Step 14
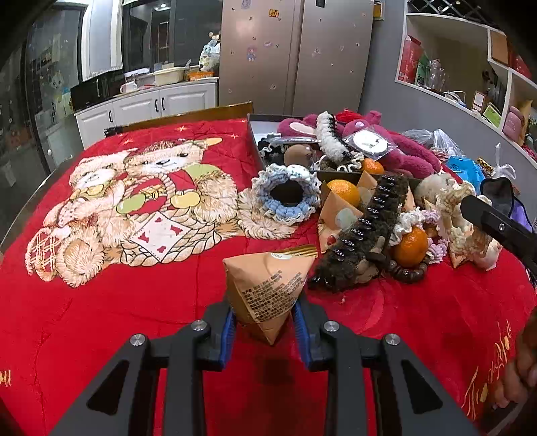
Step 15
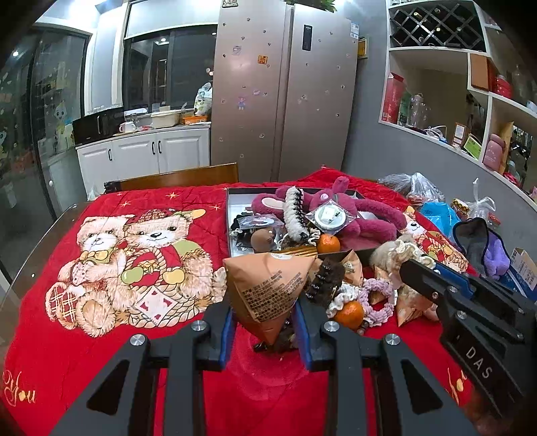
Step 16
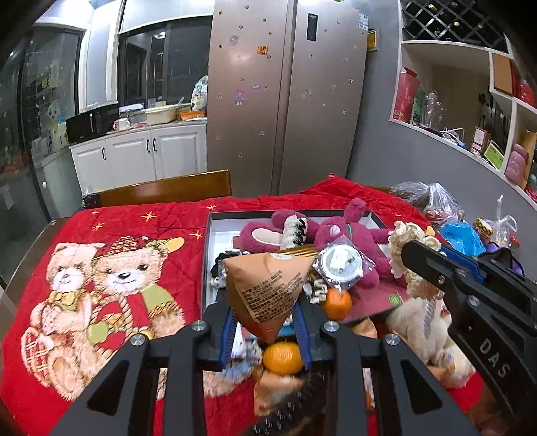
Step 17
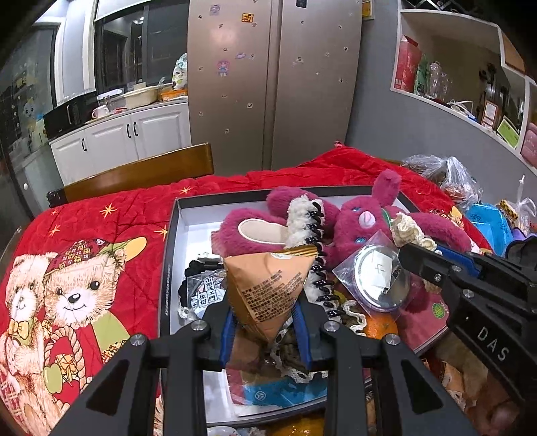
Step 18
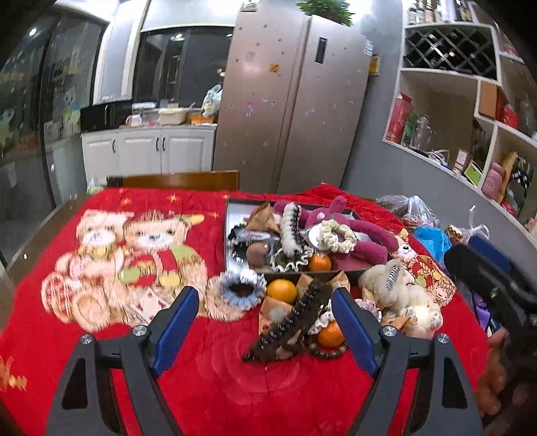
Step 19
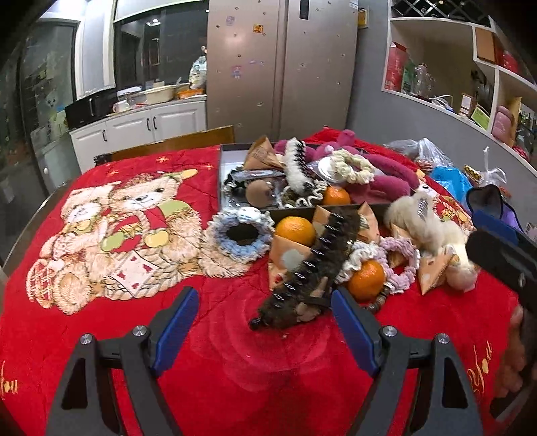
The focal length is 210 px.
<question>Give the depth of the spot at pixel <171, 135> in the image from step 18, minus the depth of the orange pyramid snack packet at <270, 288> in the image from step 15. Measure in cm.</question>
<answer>132.2 cm</answer>
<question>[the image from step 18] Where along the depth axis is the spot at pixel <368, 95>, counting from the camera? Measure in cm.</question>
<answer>approx. 105.9 cm</answer>
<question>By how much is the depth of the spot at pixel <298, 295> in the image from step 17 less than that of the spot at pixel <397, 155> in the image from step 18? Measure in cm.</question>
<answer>81.9 cm</answer>
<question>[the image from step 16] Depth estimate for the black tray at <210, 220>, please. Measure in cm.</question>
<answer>approx. 32.0 cm</answer>
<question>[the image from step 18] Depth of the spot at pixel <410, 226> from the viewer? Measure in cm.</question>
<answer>approx. 55.1 cm</answer>
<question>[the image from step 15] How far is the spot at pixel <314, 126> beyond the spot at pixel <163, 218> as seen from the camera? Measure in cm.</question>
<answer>approx. 78.8 cm</answer>
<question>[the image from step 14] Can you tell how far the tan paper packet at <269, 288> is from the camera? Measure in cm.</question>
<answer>approx. 9.2 cm</answer>
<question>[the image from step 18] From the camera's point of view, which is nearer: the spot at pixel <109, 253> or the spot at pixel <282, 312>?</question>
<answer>the spot at pixel <282, 312></answer>
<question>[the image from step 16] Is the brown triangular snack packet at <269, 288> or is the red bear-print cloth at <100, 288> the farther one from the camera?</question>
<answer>the red bear-print cloth</answer>
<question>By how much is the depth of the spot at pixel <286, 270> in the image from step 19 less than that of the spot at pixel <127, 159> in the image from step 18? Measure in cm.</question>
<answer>124.8 cm</answer>
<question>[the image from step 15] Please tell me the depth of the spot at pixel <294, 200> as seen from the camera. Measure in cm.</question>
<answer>approx. 35.9 cm</answer>
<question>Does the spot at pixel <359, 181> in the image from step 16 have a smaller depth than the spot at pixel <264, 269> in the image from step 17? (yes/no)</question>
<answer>no</answer>
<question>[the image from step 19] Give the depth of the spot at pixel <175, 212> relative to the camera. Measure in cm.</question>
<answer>approx. 26.4 cm</answer>
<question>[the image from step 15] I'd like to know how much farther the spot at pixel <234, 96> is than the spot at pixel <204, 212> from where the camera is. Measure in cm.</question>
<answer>approx. 59.1 cm</answer>
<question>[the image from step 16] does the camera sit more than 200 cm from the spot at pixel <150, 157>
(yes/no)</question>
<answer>no</answer>
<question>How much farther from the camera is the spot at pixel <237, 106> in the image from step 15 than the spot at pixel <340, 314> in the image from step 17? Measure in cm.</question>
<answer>91.4 cm</answer>
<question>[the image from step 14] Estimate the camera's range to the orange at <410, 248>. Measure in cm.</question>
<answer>approx. 15.0 cm</answer>
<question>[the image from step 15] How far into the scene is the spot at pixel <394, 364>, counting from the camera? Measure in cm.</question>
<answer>approx. 5.1 cm</answer>
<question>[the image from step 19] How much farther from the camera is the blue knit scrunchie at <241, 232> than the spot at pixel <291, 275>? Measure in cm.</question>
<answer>approx. 4.9 cm</answer>
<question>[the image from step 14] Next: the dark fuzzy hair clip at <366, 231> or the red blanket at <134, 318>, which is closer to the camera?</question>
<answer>the red blanket</answer>
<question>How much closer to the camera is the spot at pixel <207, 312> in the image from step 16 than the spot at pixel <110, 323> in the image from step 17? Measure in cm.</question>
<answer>4.7 cm</answer>
